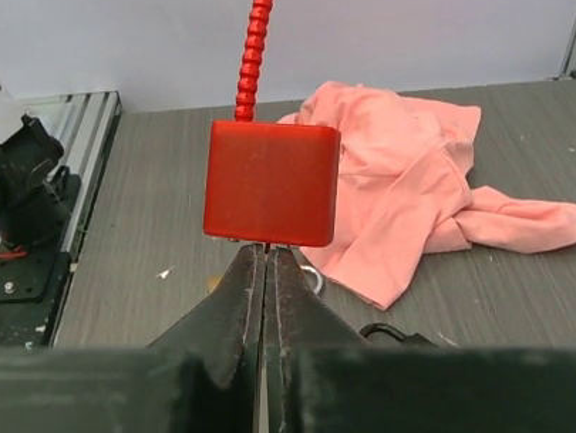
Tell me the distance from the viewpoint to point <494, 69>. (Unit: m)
0.883 m
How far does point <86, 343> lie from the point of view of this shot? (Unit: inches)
21.1 in
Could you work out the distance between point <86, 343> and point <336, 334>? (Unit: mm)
504 mm
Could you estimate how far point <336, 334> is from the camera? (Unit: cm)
8.7 cm
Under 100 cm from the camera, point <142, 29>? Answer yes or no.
Yes
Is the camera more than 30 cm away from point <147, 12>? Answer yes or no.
Yes
